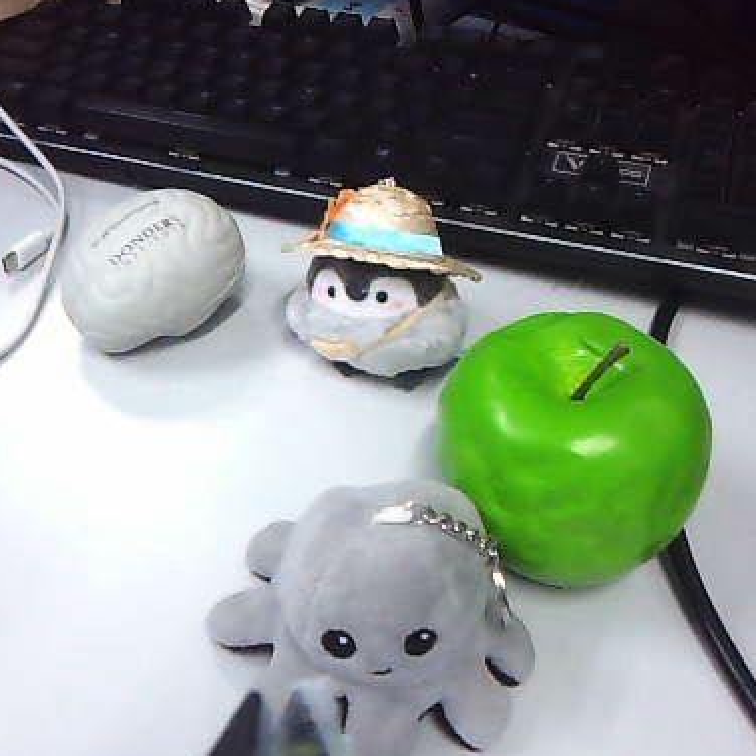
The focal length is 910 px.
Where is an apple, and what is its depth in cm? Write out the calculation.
Position in the image: (576, 427)
Edges: (503, 328), (655, 553)
Apparent span = sqrt((655 - 503)^2 + (553 - 328)^2) = 272 px
Physical span ≈ 7.8 cm
Depth = focal length * physical span / apparent span = 910 * 7.8 / 272 = 26.1 cm
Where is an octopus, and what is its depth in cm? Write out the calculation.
Position in the image: (379, 608)
Edges: (316, 499), (412, 746)
Apparent span = sqrt((412 - 316)^2 + (746 - 499)^2) = 265 px
Physical span ≈ 7.0 cm
Depth = focal length * physical span / apparent span = 910 * 7.0 / 265 = 24.0 cm
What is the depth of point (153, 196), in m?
0.355
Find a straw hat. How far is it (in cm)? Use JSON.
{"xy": [374, 226], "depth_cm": 32.4}
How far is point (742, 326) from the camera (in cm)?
38.3
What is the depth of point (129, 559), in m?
0.290
